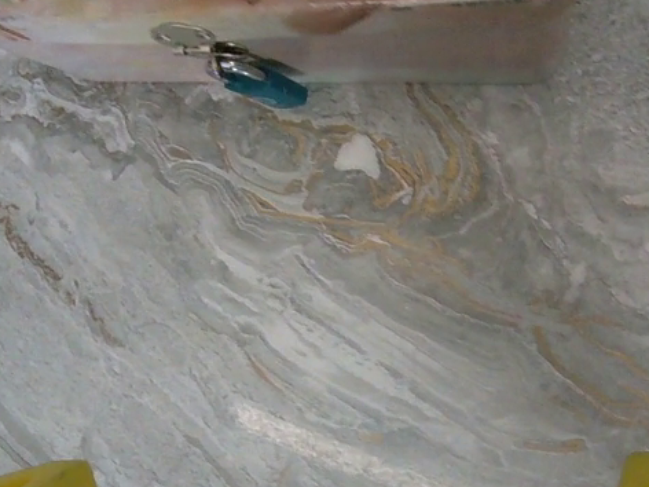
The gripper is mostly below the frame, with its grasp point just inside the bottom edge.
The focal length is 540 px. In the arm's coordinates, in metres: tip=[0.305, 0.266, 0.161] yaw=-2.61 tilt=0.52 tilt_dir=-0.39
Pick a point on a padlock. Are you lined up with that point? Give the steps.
Padlock: pixel (263, 83)
Going straight down, the gripper lands at: (468, 351)
Error right in the picture ≈ -0.071 m
Error up in the picture ≈ 0.109 m
Picture right, in the arm's axes = (cos(yaw), sin(yaw)) = (cos(-2.61), sin(-2.61)) = (-0.862, -0.507)
Picture up, in the arm's axes = (-sin(yaw), cos(yaw)) = (0.507, -0.862)
Move = error right * picture right + error up * picture up = -0.071 * (-0.862, -0.507) + 0.109 * (0.507, -0.862) = (0.116, -0.058) m
New position = tip + move = (0.305, 0.266) + (0.116, -0.058) = (0.421, 0.208) m
Length of the move = sqrt(0.116^2 + (-0.058)^2) = 0.130 m
Lined up (within 0.02 m)? 0.130 >= 0.02, so no
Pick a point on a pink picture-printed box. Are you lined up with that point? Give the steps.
Pink picture-printed box: pixel (323, 4)
Going straight down, the gripper lands at: (468, 351)
Error right in the picture ≈ -0.027 m
Error up in the picture ≈ 0.112 m
Picture right, in the arm's axes = (cos(yaw), sin(yaw)) = (cos(-2.61), sin(-2.61)) = (-0.862, -0.507)
Picture up, in the arm's axes = (-sin(yaw), cos(yaw)) = (0.507, -0.862)
Move = error right * picture right + error up * picture up = -0.027 * (-0.862, -0.507) + 0.112 * (0.507, -0.862) = (0.080, -0.083) m
New position = tip + move = (0.305, 0.266) + (0.080, -0.083) = (0.385, 0.183) m
Length of the move = sqrt(0.080^2 + (-0.083)^2) = 0.115 m
Lined up (within 0.02 m)? 0.115 >= 0.02, so no
